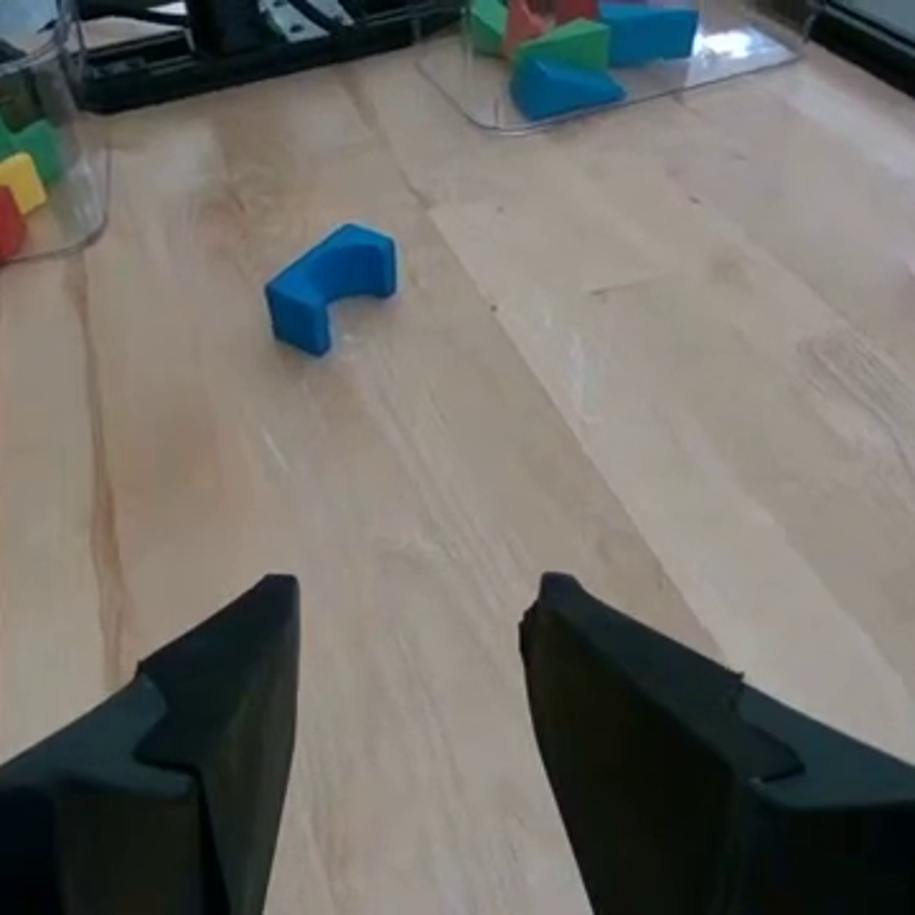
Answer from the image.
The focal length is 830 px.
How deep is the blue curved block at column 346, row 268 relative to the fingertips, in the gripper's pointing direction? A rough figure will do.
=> 30 centimeters
